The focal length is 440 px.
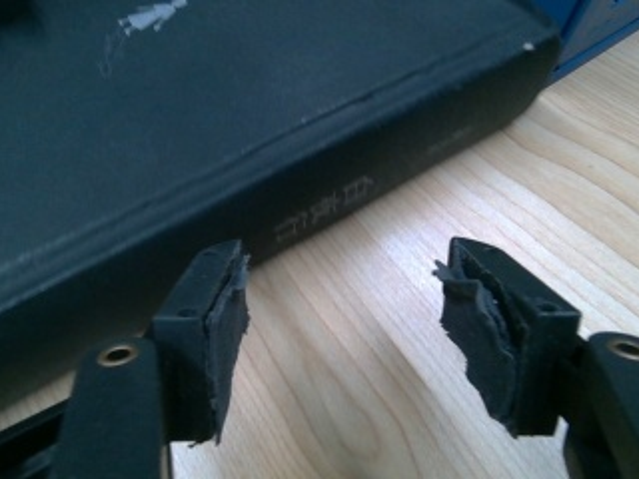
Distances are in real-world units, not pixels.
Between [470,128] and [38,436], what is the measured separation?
144 millimetres

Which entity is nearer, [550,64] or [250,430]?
[250,430]

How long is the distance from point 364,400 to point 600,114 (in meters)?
0.143

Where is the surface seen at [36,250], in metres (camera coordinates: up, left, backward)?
(-0.003, 0.066, -0.099)

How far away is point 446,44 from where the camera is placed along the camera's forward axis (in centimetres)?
13.1

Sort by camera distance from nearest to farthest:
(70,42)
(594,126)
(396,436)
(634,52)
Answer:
(396,436)
(70,42)
(594,126)
(634,52)

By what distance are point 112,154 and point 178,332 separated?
6.7 centimetres

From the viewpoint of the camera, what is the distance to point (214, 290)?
7.4 cm

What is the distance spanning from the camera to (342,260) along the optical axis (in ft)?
0.456

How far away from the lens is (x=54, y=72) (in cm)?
12.9

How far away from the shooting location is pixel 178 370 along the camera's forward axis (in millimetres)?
67

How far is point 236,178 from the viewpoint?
10.9 centimetres

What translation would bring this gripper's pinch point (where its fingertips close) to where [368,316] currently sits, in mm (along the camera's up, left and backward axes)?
(-16, -8, -17)

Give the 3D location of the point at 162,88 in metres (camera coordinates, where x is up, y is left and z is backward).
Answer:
(0.044, 0.045, -0.124)

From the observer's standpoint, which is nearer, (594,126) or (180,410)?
(180,410)

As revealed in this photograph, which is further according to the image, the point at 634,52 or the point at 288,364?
the point at 634,52

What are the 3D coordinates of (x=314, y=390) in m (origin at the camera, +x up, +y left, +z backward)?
(-0.041, 0.001, -0.119)

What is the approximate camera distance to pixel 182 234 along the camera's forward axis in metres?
0.106

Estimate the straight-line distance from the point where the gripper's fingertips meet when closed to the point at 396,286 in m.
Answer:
0.029

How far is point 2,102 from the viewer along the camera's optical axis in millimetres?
123

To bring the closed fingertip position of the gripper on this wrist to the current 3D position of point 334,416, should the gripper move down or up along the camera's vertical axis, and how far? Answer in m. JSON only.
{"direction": "down", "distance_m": 0.041}

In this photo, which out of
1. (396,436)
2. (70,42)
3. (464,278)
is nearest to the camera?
(464,278)

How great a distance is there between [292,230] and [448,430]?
2.72 inches

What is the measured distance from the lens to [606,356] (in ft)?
0.209

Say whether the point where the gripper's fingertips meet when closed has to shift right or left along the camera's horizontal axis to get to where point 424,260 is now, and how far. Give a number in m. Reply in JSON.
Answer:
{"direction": "right", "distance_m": 0.027}

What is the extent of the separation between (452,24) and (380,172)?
0.052 meters

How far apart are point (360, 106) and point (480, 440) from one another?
0.094 m
